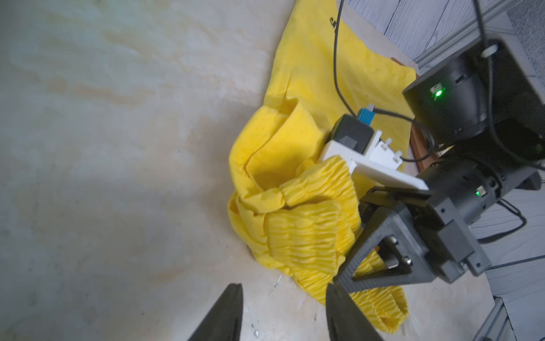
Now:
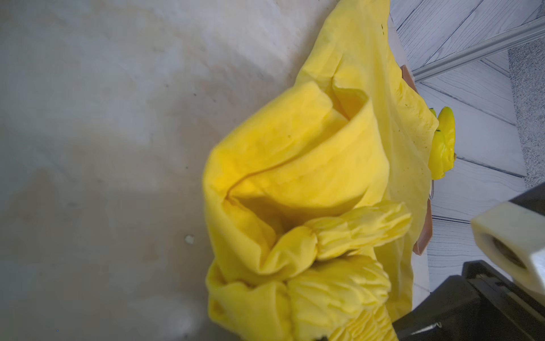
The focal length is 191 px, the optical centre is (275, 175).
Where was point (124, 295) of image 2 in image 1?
[217, 168]
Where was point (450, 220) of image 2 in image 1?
hidden
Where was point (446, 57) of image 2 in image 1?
[444, 37]
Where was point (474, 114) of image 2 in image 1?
hidden
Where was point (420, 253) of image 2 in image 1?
hidden
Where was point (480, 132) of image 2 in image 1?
hidden
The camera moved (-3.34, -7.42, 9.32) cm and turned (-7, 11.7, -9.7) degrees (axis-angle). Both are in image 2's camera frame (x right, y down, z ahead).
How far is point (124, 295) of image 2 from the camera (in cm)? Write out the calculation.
In image 1: (217, 168)
Lens distortion: small, but non-square pixels can throw off triangulation
Depth by eye ≈ 6.1 cm
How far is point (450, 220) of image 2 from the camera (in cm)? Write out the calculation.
In image 1: hidden, so can't triangulate
Depth by eye ≈ 54.7 cm
